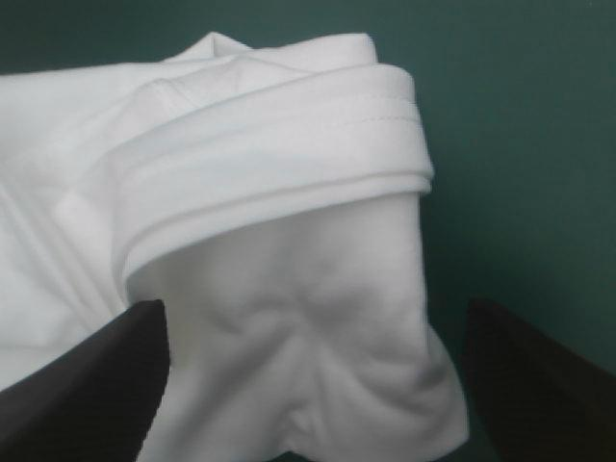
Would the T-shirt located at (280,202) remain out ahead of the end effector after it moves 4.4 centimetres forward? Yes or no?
no
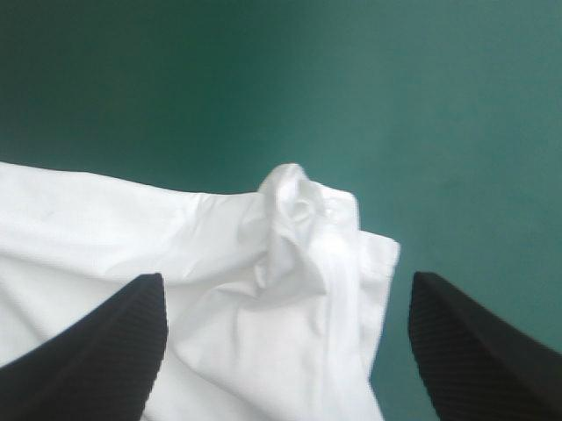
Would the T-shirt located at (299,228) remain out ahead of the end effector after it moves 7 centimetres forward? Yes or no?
yes
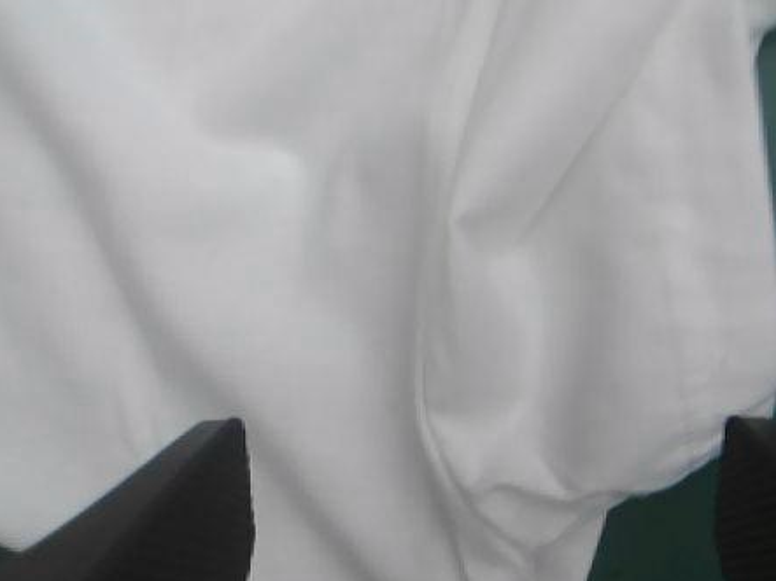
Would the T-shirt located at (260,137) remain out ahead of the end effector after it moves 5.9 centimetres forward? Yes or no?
yes
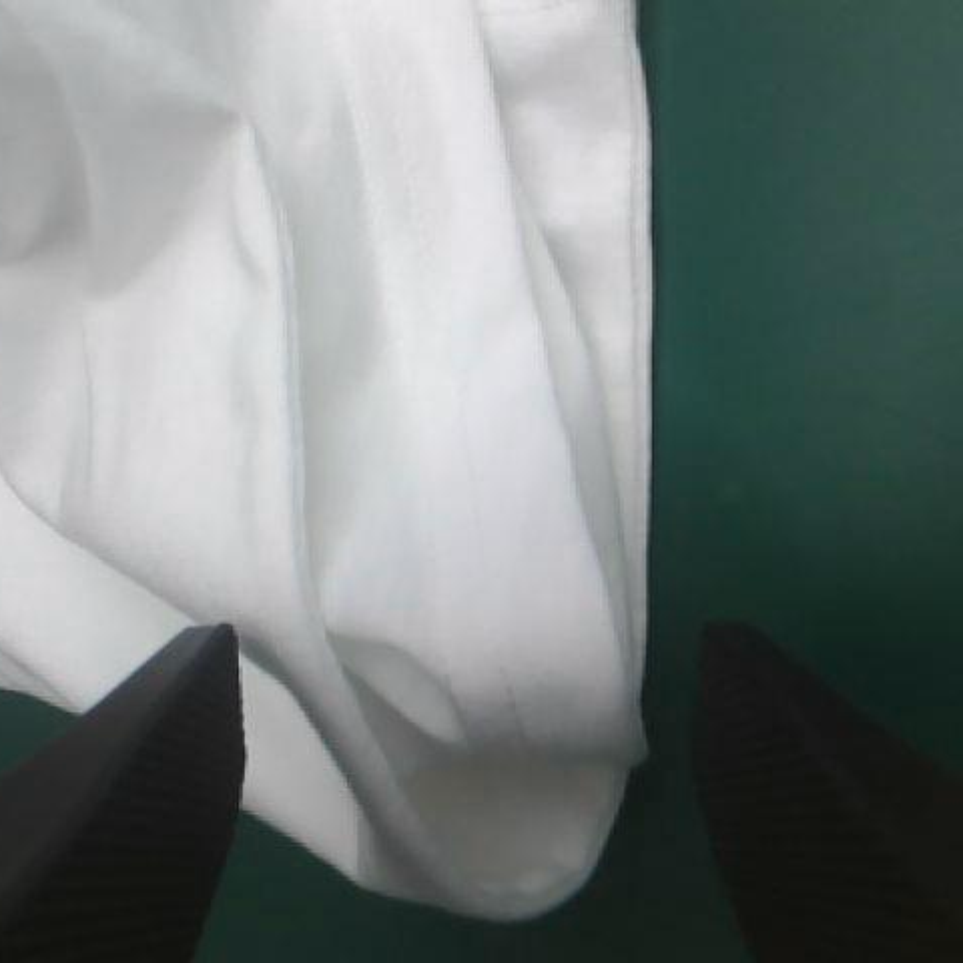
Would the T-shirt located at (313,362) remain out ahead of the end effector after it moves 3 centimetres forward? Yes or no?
yes
